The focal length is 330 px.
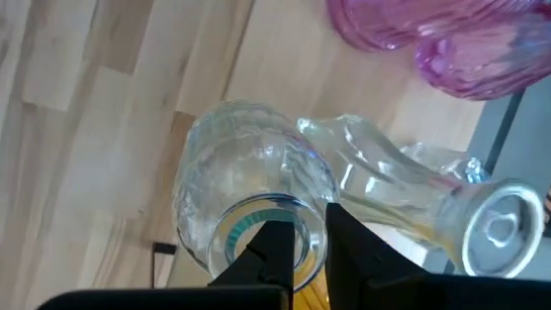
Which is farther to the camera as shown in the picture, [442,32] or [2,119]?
[2,119]

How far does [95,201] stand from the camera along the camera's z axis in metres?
0.312

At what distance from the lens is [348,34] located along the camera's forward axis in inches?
7.96

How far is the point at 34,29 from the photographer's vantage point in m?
0.272

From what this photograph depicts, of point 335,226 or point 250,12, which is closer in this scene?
point 335,226

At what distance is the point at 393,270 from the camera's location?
63 mm

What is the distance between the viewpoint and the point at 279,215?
0.316 ft

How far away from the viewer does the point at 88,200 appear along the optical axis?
12.20 inches

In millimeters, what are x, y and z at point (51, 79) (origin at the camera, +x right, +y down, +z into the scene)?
(-194, -66, 282)

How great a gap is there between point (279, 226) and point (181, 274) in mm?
141

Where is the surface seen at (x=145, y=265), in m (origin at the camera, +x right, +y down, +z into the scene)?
(-0.137, 0.116, 0.339)

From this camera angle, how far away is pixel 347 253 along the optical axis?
0.074 m

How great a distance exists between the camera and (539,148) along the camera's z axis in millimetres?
1743

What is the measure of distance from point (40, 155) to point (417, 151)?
316mm

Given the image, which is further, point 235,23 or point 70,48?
point 235,23

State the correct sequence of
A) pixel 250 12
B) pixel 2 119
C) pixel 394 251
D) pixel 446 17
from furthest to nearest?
pixel 2 119 > pixel 250 12 > pixel 446 17 > pixel 394 251

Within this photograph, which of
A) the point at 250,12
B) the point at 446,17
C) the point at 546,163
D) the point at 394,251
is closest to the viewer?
the point at 394,251

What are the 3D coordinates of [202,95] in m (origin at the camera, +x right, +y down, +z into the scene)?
(-0.072, -0.059, 0.327)

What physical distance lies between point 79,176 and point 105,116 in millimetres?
61

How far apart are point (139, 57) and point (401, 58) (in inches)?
8.91

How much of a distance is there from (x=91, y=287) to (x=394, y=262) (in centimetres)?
35.2

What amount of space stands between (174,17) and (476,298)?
0.328 metres

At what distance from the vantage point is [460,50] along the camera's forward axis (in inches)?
7.41
